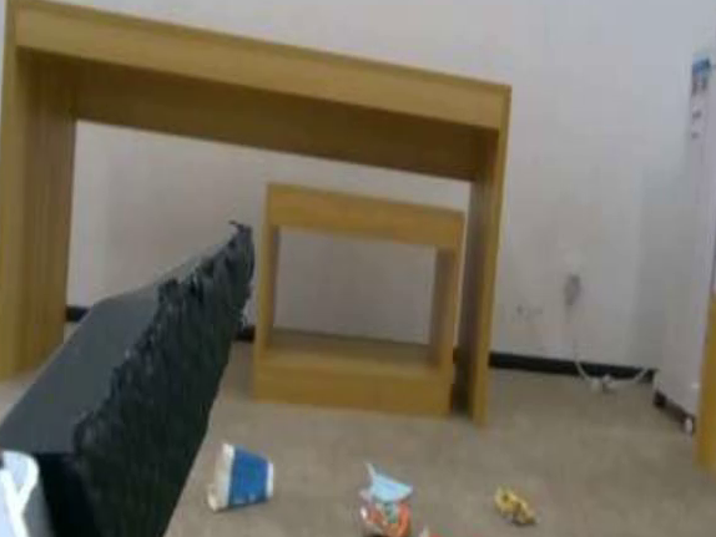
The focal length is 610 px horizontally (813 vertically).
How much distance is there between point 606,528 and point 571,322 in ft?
3.92

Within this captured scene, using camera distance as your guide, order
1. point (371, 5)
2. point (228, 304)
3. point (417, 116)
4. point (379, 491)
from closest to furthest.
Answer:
1. point (228, 304)
2. point (379, 491)
3. point (417, 116)
4. point (371, 5)

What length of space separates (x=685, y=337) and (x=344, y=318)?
122.5 cm

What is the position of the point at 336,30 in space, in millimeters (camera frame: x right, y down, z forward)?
(-74, -660, 2249)

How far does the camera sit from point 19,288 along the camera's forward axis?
5.806 ft

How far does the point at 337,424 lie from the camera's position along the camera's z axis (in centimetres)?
164.7

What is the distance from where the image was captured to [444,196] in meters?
2.32

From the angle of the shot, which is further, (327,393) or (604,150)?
(604,150)

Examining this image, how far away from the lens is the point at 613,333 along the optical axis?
2.37m

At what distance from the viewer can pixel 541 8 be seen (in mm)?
2260

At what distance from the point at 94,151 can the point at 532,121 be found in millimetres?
1604

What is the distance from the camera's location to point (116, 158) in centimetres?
229.0

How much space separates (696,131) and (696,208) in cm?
20.8

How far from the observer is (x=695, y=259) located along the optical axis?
6.148 ft

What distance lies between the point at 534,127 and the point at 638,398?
88.1cm

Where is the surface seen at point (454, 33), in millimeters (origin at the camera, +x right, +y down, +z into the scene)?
(371, -676, 2259)

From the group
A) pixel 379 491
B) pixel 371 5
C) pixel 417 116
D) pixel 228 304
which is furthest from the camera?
pixel 371 5

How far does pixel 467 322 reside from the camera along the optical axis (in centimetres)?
185.7

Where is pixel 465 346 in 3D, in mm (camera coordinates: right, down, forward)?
(336, 182, 1839)

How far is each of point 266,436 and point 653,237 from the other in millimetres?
1693

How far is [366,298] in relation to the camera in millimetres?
2308

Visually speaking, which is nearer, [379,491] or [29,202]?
[379,491]

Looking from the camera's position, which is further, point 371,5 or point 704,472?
point 371,5
